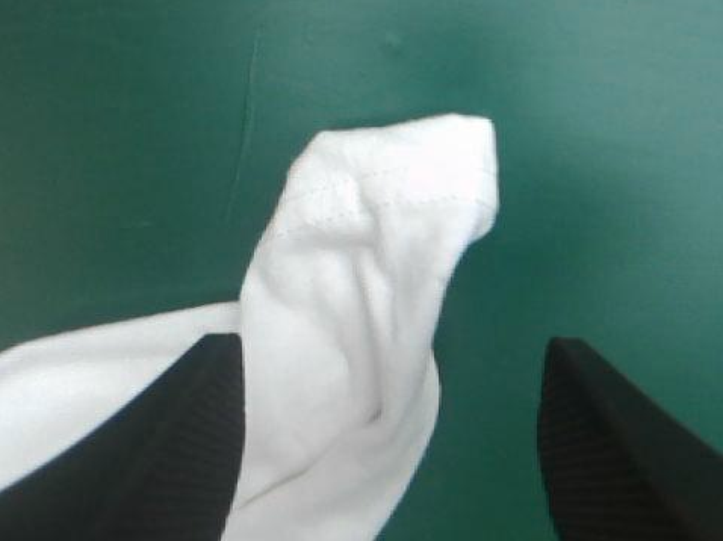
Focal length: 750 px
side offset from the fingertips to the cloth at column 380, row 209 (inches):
0.1 left
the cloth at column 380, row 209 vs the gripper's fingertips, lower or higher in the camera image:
higher
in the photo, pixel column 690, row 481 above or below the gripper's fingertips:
below
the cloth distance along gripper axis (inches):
1.7
